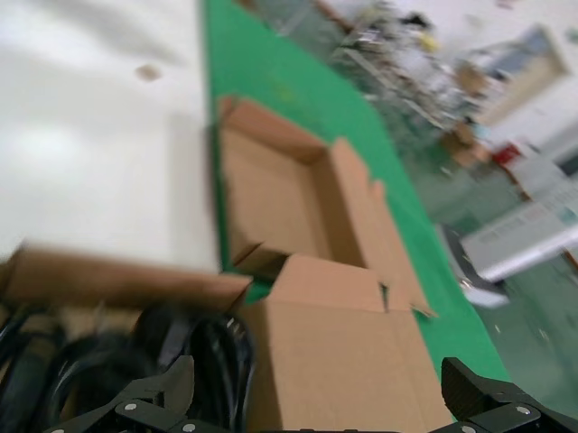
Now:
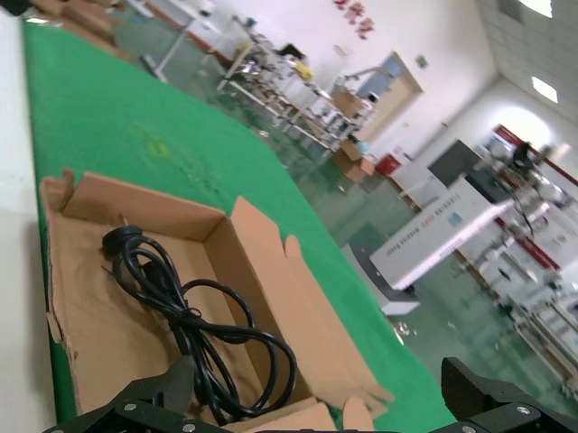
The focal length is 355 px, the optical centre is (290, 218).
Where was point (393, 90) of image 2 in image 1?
[530, 70]
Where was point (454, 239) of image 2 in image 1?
[563, 238]
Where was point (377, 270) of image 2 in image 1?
[466, 254]
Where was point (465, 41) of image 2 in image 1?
out of view
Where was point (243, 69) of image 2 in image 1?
[360, 38]
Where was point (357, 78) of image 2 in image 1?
[485, 52]
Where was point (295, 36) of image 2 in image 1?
[428, 4]
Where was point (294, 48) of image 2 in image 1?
[421, 17]
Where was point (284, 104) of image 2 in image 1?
[398, 76]
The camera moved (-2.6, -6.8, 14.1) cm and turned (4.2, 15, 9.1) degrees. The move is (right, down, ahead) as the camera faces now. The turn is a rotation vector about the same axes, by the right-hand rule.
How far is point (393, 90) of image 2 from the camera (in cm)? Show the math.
Same point in image 1: (530, 70)
Lens distortion: small
With the camera's turn undone = (530, 70) rotated by (-4.2, -15, -9.1) degrees = (389, 91)
Disparity in x = 389 - 393 = -4 px, too small to triangulate
Depth by eye ~ 609.2 cm
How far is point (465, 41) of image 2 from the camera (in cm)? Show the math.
Same point in image 1: out of view, so can't triangulate
Depth by eye ~ 587.4 cm
